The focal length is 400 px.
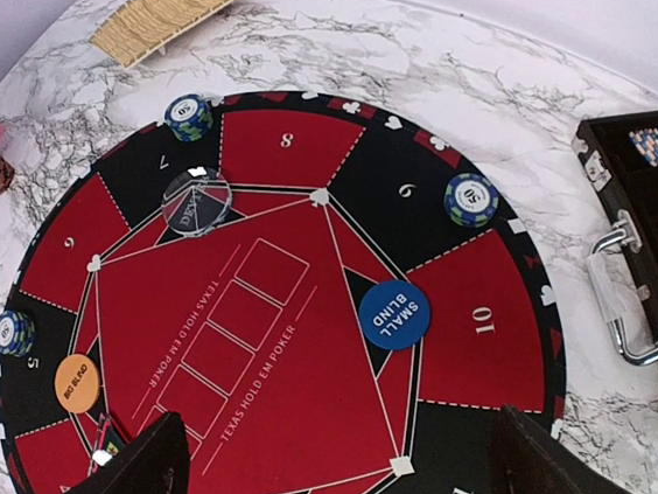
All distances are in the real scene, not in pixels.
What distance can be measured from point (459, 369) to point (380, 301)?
71 millimetres

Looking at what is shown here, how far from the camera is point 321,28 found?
0.396m

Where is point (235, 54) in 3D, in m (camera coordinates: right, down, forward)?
(-0.102, -0.207, 0.393)

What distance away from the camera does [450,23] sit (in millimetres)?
382

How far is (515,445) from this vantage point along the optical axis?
0.079 m

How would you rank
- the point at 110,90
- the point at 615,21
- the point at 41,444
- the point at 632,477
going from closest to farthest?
the point at 632,477
the point at 41,444
the point at 615,21
the point at 110,90

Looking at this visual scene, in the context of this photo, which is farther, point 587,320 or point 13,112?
point 13,112

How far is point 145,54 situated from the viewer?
1.201 feet

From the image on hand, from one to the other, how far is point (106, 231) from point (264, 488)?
248 mm

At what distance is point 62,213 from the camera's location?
1.104 ft

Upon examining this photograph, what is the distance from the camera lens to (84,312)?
29.5cm

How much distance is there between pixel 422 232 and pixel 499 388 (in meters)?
0.124

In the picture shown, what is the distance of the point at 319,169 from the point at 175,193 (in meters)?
0.122

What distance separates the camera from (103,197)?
1.106 feet

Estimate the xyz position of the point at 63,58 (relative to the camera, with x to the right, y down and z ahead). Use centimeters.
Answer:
(-38.6, -26.6, 45.1)

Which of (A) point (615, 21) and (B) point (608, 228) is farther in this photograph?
(A) point (615, 21)

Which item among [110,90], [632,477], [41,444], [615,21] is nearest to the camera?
[632,477]

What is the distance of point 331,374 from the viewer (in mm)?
259

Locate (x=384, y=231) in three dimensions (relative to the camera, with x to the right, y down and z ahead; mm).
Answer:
(41, -11, 294)

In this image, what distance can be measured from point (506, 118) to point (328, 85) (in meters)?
0.168

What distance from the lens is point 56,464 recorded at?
246mm

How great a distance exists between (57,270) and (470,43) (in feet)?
1.527

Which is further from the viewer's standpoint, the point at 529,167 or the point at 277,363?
the point at 529,167
